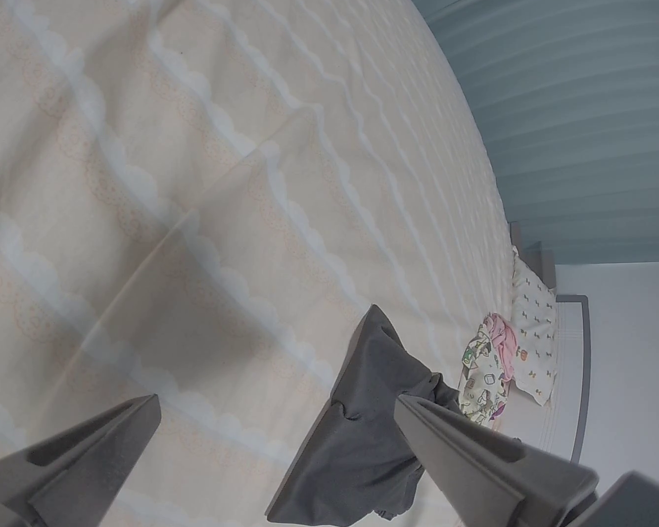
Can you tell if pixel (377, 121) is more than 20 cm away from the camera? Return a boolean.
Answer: True
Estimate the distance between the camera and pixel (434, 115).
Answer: 52 cm.
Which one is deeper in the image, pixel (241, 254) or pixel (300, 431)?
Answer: Pixel (300, 431).
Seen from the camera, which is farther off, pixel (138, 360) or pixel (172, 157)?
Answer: Pixel (172, 157).
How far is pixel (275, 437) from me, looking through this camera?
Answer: 17 cm.
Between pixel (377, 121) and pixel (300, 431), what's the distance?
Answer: 36 cm.
